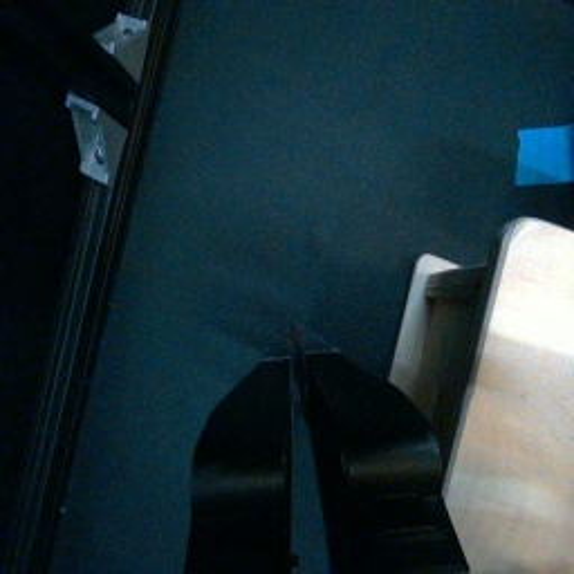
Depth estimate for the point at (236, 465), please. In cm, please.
approx. 7.1cm
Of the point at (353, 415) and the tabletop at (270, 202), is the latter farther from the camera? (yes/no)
yes
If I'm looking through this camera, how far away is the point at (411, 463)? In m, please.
approx. 0.071m
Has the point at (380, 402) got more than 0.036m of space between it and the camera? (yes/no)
yes
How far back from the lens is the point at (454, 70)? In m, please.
approx. 0.204m
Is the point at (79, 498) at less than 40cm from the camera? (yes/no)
yes
